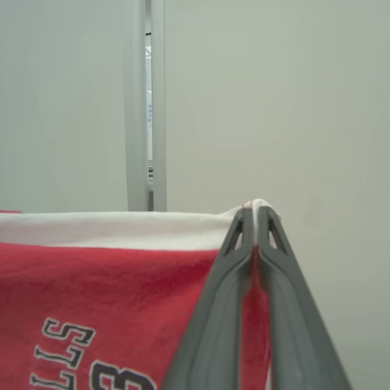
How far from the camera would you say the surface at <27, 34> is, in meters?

Approx. 0.607 m

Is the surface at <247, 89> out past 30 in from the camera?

No

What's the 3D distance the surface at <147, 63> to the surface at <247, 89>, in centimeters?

Approx. 20.0 cm

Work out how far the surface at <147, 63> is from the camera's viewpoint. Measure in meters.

Approx. 0.528 m

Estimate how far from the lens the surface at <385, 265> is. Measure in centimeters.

Approx. 40.0 cm

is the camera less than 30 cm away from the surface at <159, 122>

No

